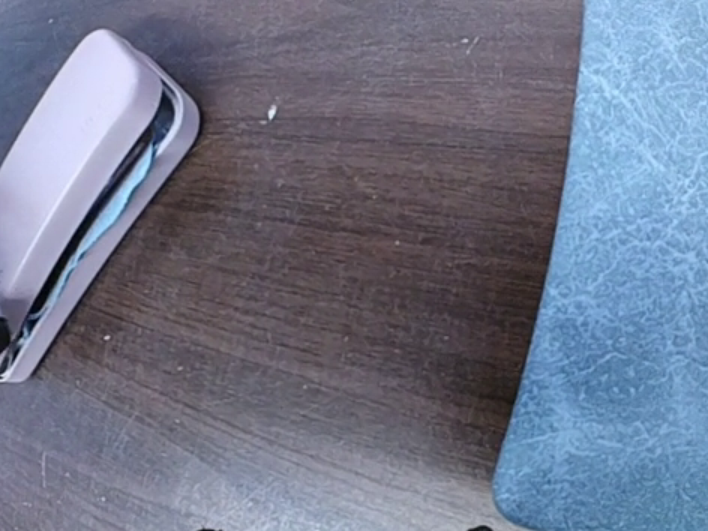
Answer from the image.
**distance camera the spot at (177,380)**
It's roughly 0.176 metres from the lens.

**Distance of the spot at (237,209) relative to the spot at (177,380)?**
They're about 0.066 metres apart.

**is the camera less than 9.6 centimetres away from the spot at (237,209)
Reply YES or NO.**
NO

